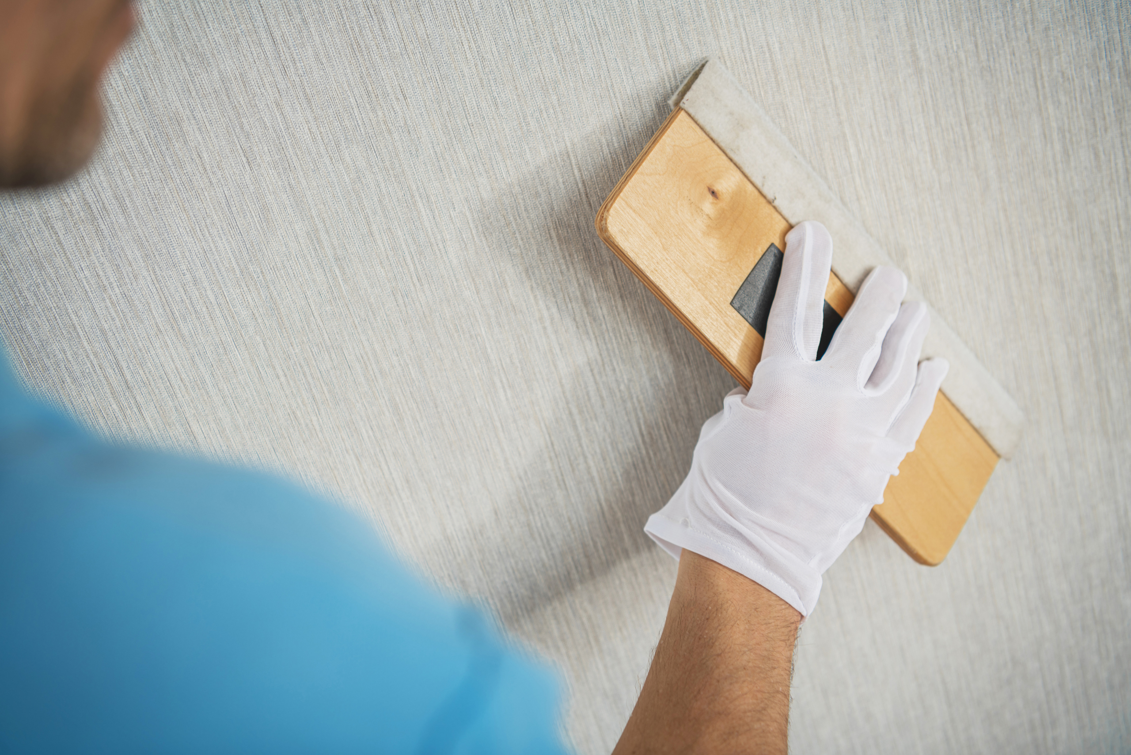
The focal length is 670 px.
**Question:** Pixel (26,76) and the wooden smoothing tool: which is further from the camera?
**Answer:** The wooden smoothing tool

**Question:** Need to know the nearer one: the white cotton glove or pixel (977,541).
**Answer:** The white cotton glove

**Question:** Now find how far the white cotton glove @ (808,430) is from the wooden smoothing tool @ (732,284). Use meters.
**Answer:** Approximately 0.097m

**Question:** What distance is pixel (701,581) from the camera at in meters?
**Answer:** Approximately 0.396m

